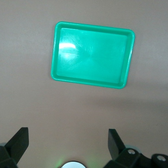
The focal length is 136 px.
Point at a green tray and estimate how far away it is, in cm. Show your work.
Pixel: (92, 55)
Edge pixels: (53, 51), (130, 59)
Span in pixels = √((130 − 53)² + (59 − 51)²) = 77 px
Real span ≈ 33.6 cm
Depth = focal length × real span / span in pixels = 136 × 33.6 / 77 = 59.3 cm
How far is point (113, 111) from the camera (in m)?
0.652
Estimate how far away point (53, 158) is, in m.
0.718
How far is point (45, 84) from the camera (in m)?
0.646
